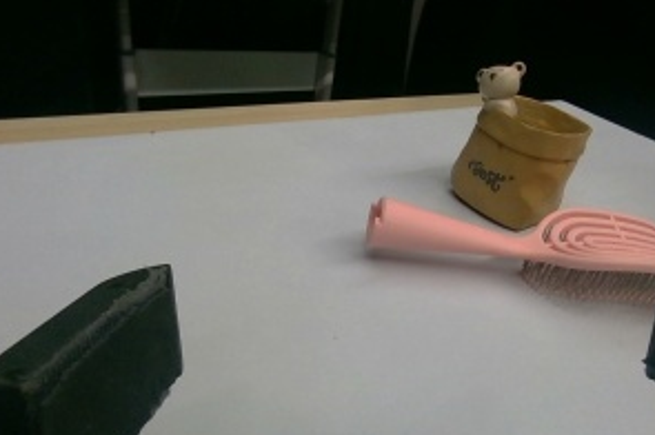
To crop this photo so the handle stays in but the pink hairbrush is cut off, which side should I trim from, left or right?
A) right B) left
A
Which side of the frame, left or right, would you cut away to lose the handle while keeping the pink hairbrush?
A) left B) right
A
